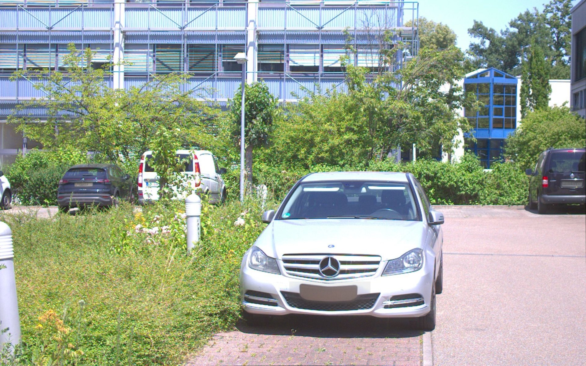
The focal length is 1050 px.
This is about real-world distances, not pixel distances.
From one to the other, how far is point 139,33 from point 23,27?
5.19 meters

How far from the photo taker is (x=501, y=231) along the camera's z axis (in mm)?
23916

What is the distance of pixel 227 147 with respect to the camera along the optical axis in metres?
38.0

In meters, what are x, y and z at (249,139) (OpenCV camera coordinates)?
(-1.25, -1.18, 31.36)

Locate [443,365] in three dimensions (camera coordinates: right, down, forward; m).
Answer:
(1.17, 1.42, 8.02)

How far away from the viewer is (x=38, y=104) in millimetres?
38320

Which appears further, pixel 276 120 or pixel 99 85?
pixel 99 85

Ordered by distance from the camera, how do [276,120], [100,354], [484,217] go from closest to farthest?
[100,354]
[484,217]
[276,120]

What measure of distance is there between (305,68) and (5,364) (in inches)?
1723

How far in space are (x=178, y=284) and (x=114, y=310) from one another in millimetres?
1784

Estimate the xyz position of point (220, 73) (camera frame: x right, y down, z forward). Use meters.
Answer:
(-3.15, -4.65, 46.46)

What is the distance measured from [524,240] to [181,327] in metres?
14.5

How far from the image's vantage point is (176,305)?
8.46 metres

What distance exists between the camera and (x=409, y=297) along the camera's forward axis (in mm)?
8969

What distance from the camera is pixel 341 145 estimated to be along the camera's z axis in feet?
113

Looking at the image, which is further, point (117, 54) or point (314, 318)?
point (117, 54)

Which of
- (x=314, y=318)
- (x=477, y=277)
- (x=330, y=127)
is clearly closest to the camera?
(x=314, y=318)

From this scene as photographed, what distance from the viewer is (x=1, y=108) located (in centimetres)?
4719

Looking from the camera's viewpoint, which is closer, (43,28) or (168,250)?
(168,250)

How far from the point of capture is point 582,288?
13.1m

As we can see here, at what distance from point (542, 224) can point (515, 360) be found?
58.3ft

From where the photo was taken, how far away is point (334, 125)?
114ft

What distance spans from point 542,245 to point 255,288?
469 inches
